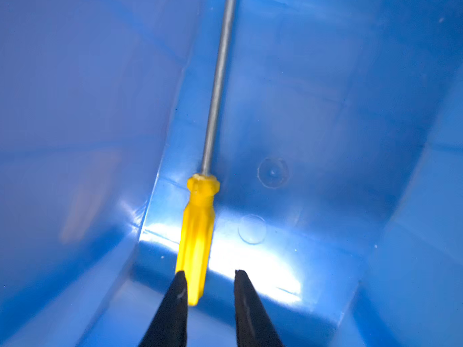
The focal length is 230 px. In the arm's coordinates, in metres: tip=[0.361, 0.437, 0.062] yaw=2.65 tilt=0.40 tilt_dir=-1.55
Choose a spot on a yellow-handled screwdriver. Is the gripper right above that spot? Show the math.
Yellow-handled screwdriver: pixel (197, 237)
Spot straight below the gripper: (222, 237)
Error right in the picture ≈ -0.011 m
Error up in the picture ≈ 0.006 m
Picture right, in the arm's axes = (cos(yaw), sin(yaw)) = (cos(2.65), sin(2.65)) = (-0.882, 0.472)
Picture up, in the arm's axes = (-sin(yaw), cos(yaw)) = (-0.472, -0.882)
Move = error right × picture right + error up × picture up = -0.011 × (-0.882, 0.472) + 0.006 × (-0.472, -0.882) = (0.007, -0.010) m
Target = tip + move = (0.361, 0.437) + (0.007, -0.010) = (0.368, 0.427) m
Length of the move = √(0.007² + (-0.010)²) = 0.012 m
Lined up (within 0.02 m)? 0.012 < 0.02, so yes
